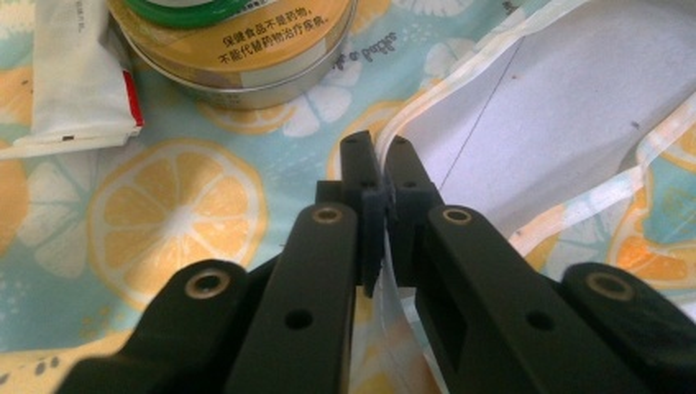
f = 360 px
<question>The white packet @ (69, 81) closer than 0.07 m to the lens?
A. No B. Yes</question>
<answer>A</answer>
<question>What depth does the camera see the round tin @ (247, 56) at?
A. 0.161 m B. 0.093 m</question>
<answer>B</answer>
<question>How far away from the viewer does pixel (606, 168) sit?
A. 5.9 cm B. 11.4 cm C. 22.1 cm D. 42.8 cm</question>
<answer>B</answer>
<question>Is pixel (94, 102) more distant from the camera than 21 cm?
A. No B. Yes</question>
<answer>A</answer>
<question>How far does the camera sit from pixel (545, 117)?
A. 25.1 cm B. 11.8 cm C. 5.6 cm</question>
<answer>B</answer>
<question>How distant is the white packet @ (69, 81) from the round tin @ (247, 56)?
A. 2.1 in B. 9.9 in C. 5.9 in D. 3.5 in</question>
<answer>A</answer>
